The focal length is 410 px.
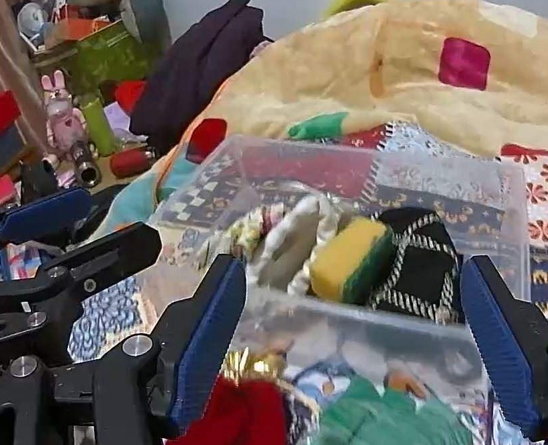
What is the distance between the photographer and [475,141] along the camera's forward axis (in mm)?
505

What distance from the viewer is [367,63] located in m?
0.65

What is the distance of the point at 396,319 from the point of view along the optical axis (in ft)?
0.67

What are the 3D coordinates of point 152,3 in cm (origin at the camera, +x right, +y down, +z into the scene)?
(-56.3, -91.0, 156.9)

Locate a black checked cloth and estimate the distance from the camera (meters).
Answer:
(423,268), 0.263 meters

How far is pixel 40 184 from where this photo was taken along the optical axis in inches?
31.47

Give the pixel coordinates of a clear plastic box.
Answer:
[504,215]

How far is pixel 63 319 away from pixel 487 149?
0.53m

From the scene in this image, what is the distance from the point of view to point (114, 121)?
3.763 feet

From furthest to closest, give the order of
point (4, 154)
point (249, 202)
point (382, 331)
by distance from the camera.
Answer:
point (4, 154), point (249, 202), point (382, 331)

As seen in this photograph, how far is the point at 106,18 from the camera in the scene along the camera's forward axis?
1553 millimetres

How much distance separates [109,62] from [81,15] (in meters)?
0.32

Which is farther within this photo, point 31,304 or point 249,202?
point 249,202

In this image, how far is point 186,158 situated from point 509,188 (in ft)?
1.85

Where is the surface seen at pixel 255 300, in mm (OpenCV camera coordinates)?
(-12, 45, 240)

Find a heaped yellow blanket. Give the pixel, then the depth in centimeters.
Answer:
[430, 74], 61.1 centimeters

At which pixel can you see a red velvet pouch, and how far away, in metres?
[235, 426], 0.225 metres

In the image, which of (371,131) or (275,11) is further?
(275,11)

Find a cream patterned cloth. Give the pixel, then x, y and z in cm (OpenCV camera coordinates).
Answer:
(295, 241), at (1.4, 1.3, 27.5)

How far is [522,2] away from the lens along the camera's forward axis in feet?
3.59

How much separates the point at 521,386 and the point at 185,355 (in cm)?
6.9

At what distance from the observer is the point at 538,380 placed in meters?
0.07
